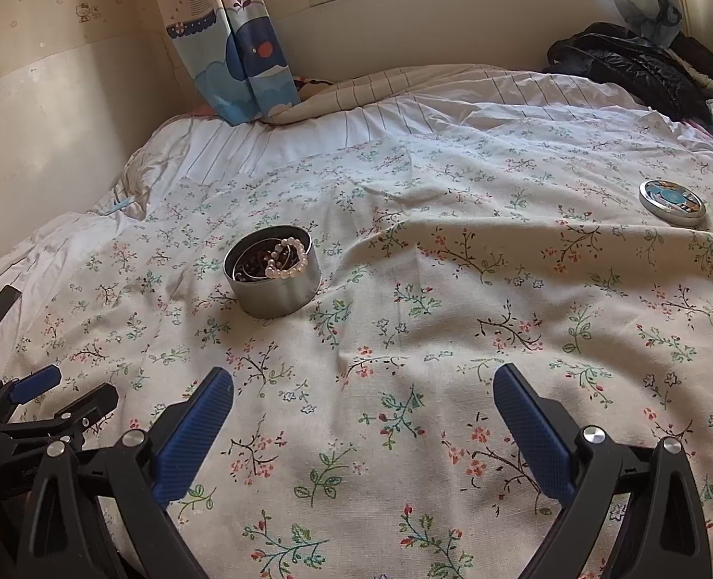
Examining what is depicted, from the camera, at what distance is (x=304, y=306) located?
12.69 inches

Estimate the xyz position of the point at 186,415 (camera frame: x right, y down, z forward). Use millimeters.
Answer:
(-50, 37, 80)

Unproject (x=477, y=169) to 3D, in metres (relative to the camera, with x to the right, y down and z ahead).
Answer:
(0.161, -0.160, 0.385)

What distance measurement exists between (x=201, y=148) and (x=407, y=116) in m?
0.570

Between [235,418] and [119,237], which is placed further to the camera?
[119,237]

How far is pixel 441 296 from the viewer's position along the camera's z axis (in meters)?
0.260

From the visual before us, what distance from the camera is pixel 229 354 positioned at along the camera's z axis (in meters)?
0.285

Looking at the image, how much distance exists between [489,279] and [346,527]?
22.3 cm

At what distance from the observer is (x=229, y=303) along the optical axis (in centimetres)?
34.2

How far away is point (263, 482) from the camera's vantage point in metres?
0.161

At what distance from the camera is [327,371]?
0.244 m

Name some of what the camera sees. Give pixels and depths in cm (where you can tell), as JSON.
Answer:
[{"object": "round silver tin", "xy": [273, 286], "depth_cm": 29.6}, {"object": "black jacket", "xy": [627, 67]}, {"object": "pale pink bead bracelet", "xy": [289, 257]}]

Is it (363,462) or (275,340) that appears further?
(275,340)

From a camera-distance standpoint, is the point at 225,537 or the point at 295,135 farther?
the point at 295,135

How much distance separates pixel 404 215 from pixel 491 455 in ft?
0.891

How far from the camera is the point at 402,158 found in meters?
0.491

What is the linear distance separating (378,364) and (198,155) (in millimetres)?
816

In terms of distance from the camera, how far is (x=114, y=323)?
0.351 metres
